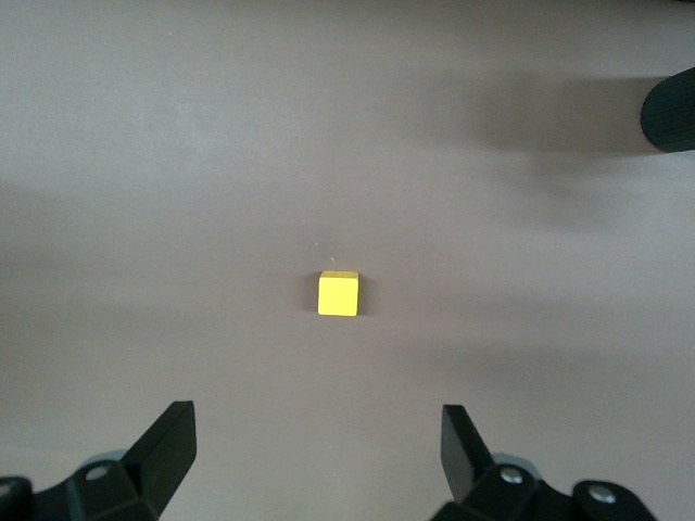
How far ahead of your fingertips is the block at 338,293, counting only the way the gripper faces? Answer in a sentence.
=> Moving straight along its axis, the tool tip reaches the level of the block at 338,293 after 0.366 m.
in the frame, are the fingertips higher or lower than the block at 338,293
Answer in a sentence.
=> The fingertips are lower in the frame.
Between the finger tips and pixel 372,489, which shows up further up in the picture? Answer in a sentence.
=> In the picture, the finger tips appear further up.
